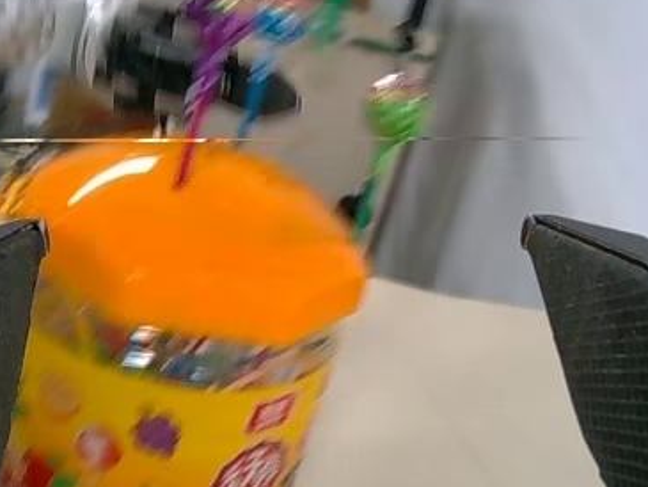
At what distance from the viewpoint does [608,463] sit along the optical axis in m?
0.087

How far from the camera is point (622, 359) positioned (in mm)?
83

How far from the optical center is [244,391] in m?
0.255

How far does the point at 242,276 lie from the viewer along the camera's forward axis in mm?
242

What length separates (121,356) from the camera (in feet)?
0.789

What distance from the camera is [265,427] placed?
267 millimetres

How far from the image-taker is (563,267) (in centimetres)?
9.8

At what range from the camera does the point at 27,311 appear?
0.306 feet

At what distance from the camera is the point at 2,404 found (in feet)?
0.271
